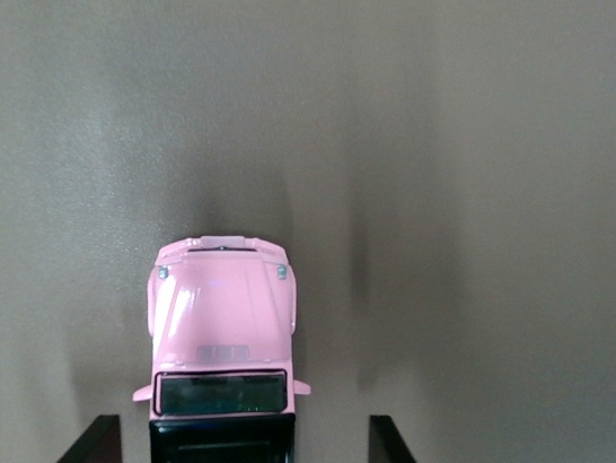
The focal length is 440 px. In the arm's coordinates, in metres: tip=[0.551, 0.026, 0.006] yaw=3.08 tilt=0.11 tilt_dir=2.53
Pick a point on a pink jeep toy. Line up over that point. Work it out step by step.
Pink jeep toy: pixel (222, 390)
Spot straight below the gripper: (245, 424)
Offset right in the image: about -0.007 m
Offset up in the image: about 0.025 m
Image right, in the arm's axes = (cos(yaw), sin(yaw)) = (cos(3.08), sin(3.08)) = (-0.998, 0.062)
Image up, in the arm's axes = (-sin(yaw), cos(yaw)) = (-0.062, -0.998)
Move = offset right * image right + offset up * image up = -0.007 * (-0.998, 0.062) + 0.025 * (-0.062, -0.998) = (0.005, -0.025) m
Goal = tip + move = (0.551, 0.026) + (0.005, -0.025) = (0.556, 0.001) m
Distance to move = sqrt(0.005^2 + (-0.025)^2) = 0.025 m
Lined up before moving (within 0.02 m)? 0.025 >= 0.02, so no
